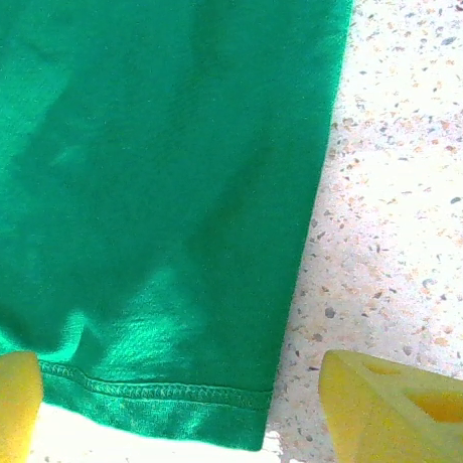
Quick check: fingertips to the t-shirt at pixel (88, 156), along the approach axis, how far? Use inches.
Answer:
approx. 4.0 inches
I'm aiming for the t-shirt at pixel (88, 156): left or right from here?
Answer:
left
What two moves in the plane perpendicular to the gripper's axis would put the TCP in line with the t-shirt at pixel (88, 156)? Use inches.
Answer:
left: 1.6 inches, then up: 0.9 inches
